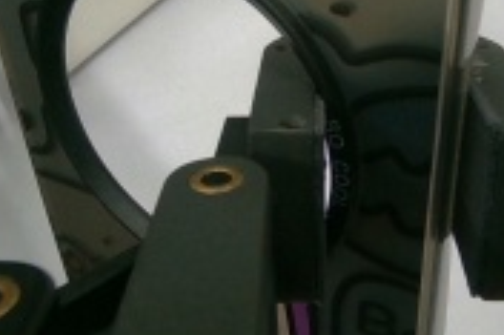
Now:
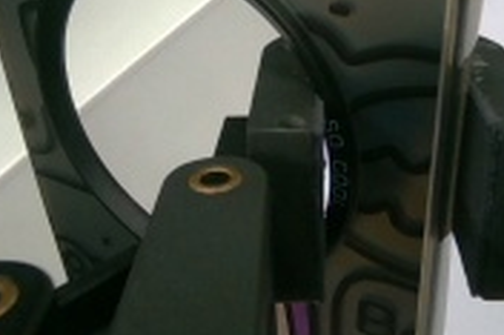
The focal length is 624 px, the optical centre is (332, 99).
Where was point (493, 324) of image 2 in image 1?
hidden
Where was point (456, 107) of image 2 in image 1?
on the gripper
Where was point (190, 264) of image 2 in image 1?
on the gripper
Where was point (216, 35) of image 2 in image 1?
out of view
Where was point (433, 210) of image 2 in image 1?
on the gripper
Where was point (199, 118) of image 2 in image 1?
out of view
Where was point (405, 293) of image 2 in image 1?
on the gripper
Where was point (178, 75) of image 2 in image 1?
out of view
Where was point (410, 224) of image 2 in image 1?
on the gripper
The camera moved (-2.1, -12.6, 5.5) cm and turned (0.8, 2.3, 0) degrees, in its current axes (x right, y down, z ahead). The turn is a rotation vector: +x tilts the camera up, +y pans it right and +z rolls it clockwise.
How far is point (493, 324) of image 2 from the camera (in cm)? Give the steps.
Match in image 1: hidden, so can't triangulate
Depth by eye ~ 24.7 cm
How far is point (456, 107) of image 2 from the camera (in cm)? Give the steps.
Match in image 1: it moves with the camera, so can't triangulate
Depth by eye ~ 8.5 cm
